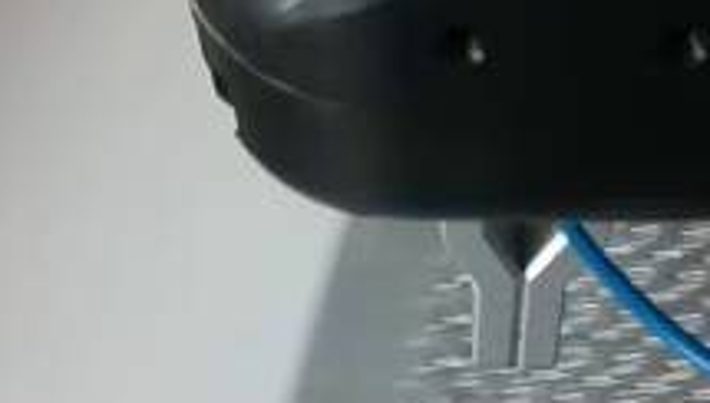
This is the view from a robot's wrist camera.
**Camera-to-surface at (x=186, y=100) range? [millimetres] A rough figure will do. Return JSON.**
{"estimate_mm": 548}

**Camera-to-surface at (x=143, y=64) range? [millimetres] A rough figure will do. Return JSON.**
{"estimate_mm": 578}

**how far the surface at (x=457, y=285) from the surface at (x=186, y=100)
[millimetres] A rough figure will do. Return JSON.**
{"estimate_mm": 207}

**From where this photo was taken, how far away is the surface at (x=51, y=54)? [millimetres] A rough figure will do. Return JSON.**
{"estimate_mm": 608}

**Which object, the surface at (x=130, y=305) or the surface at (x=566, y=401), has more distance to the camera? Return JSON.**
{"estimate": "surface at (x=130, y=305)"}

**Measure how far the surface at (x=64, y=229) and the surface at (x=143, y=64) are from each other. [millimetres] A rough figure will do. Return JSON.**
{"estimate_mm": 112}

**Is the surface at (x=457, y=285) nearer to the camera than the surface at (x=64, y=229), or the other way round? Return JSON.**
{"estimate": "surface at (x=457, y=285)"}

